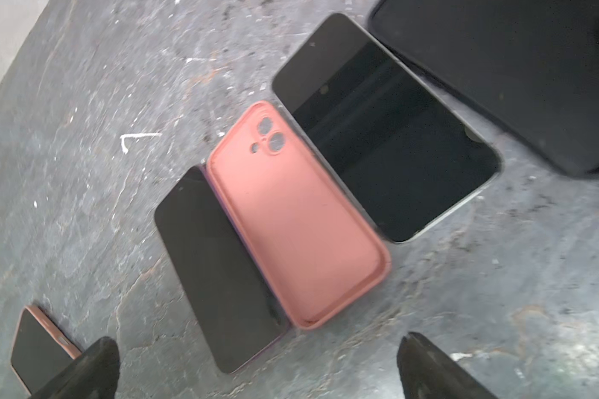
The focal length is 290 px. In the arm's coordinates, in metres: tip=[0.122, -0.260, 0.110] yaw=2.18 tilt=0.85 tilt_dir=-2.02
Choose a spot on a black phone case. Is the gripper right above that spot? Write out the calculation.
Black phone case: at (505, 38)
Going straight down, the gripper lands at: (331, 316)
Offset right in the image ~ 0.108 m
Offset up in the image ~ 0.142 m
Image right, in the arm's axes = (cos(yaw), sin(yaw)) = (cos(2.18), sin(2.18)) = (-0.572, 0.820)
Image up, in the arm's axes = (-sin(yaw), cos(yaw)) = (-0.820, -0.572)
Move = offset right * image right + offset up * image up = 0.108 * (-0.572, 0.820) + 0.142 * (-0.820, -0.572) = (-0.178, 0.007) m
Target = tip + move = (0.122, -0.260) + (-0.178, 0.007) = (-0.056, -0.253) m
Distance to move = sqrt((-0.178)**2 + 0.007**2) = 0.178 m
Lined up (within 0.02 m)? 0.178 >= 0.02, so no
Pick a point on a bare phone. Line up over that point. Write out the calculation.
Bare phone: at (44, 352)
Going straight down, the gripper lands at: (331, 316)
Offset right in the image ~ -0.335 m
Offset up in the image ~ -0.057 m
Image right, in the arm's axes = (cos(yaw), sin(yaw)) = (cos(2.18), sin(2.18)) = (-0.572, 0.820)
Image up, in the arm's axes = (-sin(yaw), cos(yaw)) = (-0.820, -0.572)
Move = offset right * image right + offset up * image up = -0.335 * (-0.572, 0.820) + (-0.057) * (-0.820, -0.572) = (0.238, -0.242) m
Target = tip + move = (0.122, -0.260) + (0.238, -0.242) = (0.360, -0.502) m
Distance to move = sqrt(0.238**2 + (-0.242)**2) = 0.339 m
Lined up before the move (within 0.02 m)? 0.339 >= 0.02, so no
